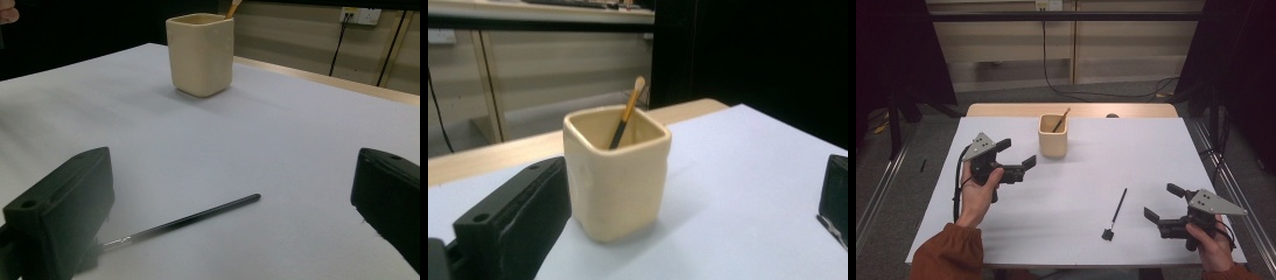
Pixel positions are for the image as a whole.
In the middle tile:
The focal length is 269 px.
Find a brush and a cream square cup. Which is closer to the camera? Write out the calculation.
Brush: at (626, 115), depth ≈ 27.8 cm
Cream square cup: at (616, 175), depth ≈ 21.4 cm
Depths: 21.4 < 27.8
Answer: cream square cup
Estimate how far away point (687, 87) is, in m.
1.56
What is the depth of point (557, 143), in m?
0.44
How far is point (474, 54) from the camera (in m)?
1.13
